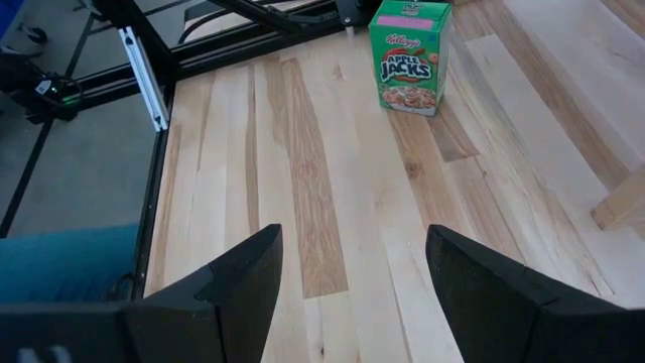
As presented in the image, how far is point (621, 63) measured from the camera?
387 mm

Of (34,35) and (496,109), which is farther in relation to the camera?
(34,35)

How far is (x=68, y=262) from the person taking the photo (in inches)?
21.47

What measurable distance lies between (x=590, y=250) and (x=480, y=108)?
0.649ft

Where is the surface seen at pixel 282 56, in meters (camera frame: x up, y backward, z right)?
(0.215, -0.543, -0.074)

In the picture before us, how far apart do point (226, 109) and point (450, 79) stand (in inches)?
13.20

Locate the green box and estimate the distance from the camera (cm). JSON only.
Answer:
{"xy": [408, 53], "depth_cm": 34.6}

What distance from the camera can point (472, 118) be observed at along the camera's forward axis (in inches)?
15.75

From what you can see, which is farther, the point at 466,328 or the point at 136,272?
the point at 136,272

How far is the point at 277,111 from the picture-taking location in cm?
48.2

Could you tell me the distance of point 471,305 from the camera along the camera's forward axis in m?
0.08

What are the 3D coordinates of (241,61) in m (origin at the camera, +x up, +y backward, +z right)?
(0.214, -0.559, -0.148)

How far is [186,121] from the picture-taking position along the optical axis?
0.51 meters

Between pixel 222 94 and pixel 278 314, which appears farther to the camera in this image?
pixel 222 94

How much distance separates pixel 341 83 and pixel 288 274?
11.35 inches

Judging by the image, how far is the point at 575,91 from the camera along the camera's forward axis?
0.38 meters

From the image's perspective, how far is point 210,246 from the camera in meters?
0.39

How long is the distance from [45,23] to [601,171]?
4.14m
